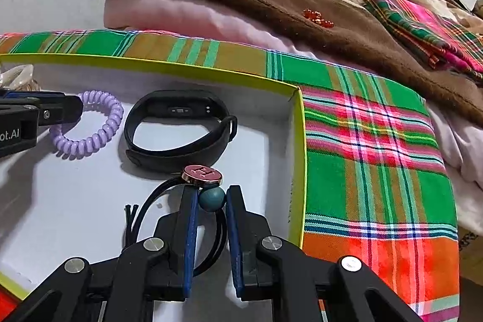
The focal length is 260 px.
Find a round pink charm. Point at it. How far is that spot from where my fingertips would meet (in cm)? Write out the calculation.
Where the fingertips would meet: at (211, 200), depth ≈ 12.9 cm
Round pink charm: at (202, 174), depth ≈ 12.3 cm
Ahead = object depth - fingertip depth = 12.3 - 12.9 = -0.6 cm
Right of the fingertips ≈ -0.5 cm
Down from the fingertips ≈ -1.5 cm
Distance = √(ahead² + right² + down²) = √((-0.6)² + (-0.5)² + (-1.5)²) = 1.7 cm
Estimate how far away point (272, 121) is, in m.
0.16
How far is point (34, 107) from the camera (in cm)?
10.0
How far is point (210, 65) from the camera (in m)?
0.21
